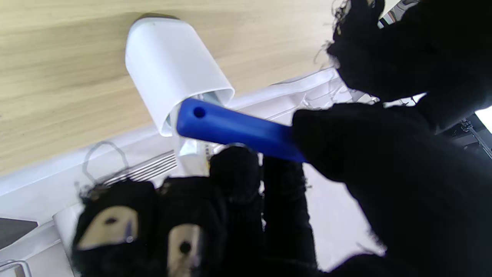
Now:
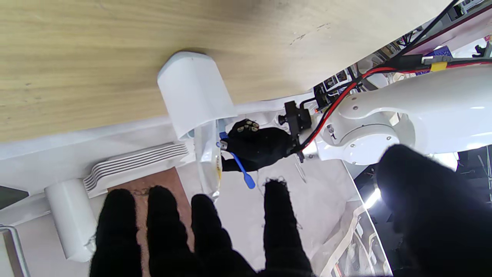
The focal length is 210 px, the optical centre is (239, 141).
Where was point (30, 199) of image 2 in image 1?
[40, 229]
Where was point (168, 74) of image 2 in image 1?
[130, 50]
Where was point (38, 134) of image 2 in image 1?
[33, 158]
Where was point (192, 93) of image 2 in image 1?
[161, 67]
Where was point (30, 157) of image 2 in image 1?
[37, 184]
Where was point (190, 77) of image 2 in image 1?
[156, 47]
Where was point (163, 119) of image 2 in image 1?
hidden
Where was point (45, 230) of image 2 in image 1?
[58, 260]
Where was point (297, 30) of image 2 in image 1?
out of view
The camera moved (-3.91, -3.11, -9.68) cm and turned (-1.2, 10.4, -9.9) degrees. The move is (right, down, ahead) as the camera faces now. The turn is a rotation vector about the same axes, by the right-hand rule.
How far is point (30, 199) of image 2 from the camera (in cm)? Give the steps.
In image 1: (40, 229)
Lens distortion: small
With the camera's turn undone = (40, 229) rotated by (1.2, -10.4, 9.9) degrees = (-63, 197)
Shift in x = -63 − 30 = -93 px
Pixels from centre = -63 − 239 = -302 px
Depth = (focal length × move right − pixels from centre × move ahead) ÷ shift = (210 × (-3.91) − (-302) × (-9.68)) ÷ (-93) = (-821.1 − 2923.36) ÷ (-93) = -3744.46 ÷ (-93) = 40.3 cm
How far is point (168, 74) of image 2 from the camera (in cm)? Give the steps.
In image 1: (130, 50)
Lens distortion: small
With the camera's turn undone = (130, 50) rotated by (1.2, -10.4, 9.9) degrees = (96, 11)
Shift in x = 96 − 168 = -72 px
Pixels from centre = 96 − 239 = -143 px
Depth = (focal length × move right − pixels from centre × move ahead) ÷ shift = (210 × (-3.91) − (-143) × (-9.68)) ÷ (-72) = (-821.1 − 1384.24) ÷ (-72) = -2205.34 ÷ (-72) = 30.6 cm
